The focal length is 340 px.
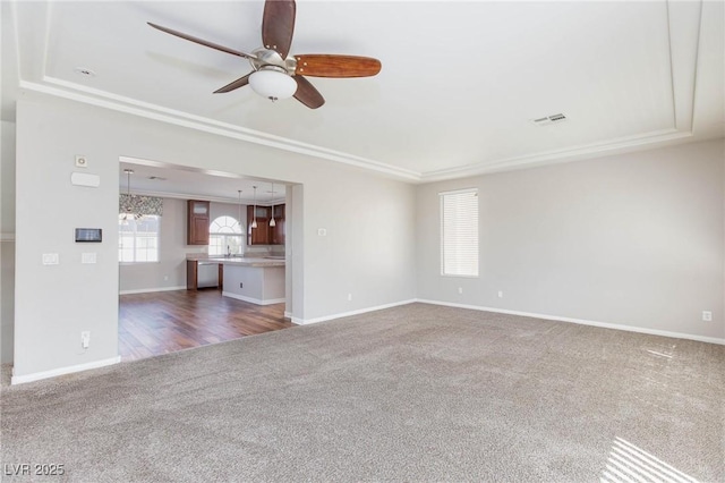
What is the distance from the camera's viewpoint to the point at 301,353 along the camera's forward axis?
12.9 ft

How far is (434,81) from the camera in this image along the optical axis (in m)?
2.95

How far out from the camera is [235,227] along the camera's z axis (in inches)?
421

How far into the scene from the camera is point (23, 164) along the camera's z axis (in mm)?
3133

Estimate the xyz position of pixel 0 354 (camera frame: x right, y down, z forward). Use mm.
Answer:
(-3878, 1208, 3646)

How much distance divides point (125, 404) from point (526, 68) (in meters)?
4.18

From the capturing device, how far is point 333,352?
13.0ft

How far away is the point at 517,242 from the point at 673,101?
297 centimetres

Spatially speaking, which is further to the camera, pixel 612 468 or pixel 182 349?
pixel 182 349

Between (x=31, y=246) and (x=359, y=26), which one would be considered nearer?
(x=359, y=26)

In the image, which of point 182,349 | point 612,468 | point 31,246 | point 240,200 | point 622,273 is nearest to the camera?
point 612,468

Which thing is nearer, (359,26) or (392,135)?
(359,26)

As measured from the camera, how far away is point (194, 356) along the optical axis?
3846mm

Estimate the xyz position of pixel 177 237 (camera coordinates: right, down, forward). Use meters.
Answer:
(-5.13, -0.11, 9.43)

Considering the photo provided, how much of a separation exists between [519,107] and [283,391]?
358cm

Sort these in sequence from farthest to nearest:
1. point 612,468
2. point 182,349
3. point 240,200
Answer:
point 240,200, point 182,349, point 612,468

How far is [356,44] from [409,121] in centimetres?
160

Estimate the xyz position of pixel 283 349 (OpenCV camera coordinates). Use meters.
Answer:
(-0.94, 1.29, 4.07)

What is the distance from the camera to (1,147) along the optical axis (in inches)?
138

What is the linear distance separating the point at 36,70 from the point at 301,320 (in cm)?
404

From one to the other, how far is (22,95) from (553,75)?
4.65 meters

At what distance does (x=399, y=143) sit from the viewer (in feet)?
15.6

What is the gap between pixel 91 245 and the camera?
3496 millimetres
